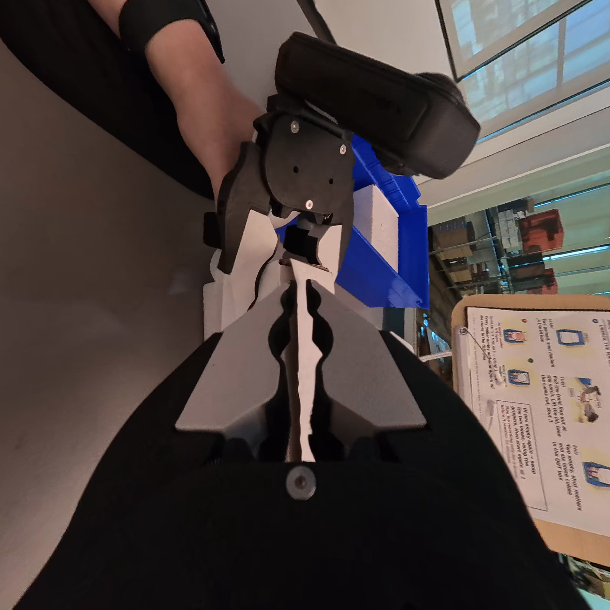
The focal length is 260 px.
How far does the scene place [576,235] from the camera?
379.3 cm

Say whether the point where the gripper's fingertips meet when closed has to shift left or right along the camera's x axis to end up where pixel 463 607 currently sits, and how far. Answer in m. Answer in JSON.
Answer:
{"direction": "right", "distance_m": 0.024}

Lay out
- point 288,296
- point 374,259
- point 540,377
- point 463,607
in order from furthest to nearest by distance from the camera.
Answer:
point 540,377 → point 374,259 → point 288,296 → point 463,607

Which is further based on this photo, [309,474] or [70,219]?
[70,219]

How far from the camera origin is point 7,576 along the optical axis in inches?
5.17

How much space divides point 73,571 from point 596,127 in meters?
3.854

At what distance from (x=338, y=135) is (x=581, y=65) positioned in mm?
3565

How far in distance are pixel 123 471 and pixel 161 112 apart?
0.836ft

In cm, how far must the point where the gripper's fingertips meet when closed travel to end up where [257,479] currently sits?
11.3

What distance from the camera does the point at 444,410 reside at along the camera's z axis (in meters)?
0.068

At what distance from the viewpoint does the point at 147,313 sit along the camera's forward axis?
0.196 m

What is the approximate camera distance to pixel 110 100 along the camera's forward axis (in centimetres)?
18.2

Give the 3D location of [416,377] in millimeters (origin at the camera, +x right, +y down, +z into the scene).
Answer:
(34, 22, 77)

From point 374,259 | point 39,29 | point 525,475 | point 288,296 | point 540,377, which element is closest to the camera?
point 288,296

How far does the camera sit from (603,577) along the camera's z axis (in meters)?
3.175

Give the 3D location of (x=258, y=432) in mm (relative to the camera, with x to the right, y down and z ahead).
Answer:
(-13, 35, 70)

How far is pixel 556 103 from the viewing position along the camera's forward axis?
7.820 ft

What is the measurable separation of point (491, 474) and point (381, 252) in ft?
1.266

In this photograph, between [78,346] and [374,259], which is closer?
[78,346]

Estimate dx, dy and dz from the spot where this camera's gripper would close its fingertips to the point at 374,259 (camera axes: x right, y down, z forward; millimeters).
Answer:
(83, -40, 148)

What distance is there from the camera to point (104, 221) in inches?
7.17

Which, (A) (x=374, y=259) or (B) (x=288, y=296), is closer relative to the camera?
(B) (x=288, y=296)

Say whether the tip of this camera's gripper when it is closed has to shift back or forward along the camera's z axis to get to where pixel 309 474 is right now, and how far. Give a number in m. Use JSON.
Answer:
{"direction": "back", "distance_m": 0.101}

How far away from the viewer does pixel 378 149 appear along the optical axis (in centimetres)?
10.6

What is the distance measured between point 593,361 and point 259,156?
512 millimetres

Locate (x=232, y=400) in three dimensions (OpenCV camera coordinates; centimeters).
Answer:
(-2.0, 2.6, 7.1)

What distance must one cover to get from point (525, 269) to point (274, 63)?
4.725m
